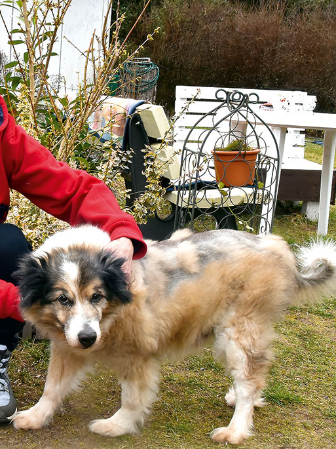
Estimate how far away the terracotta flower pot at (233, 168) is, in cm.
437.1
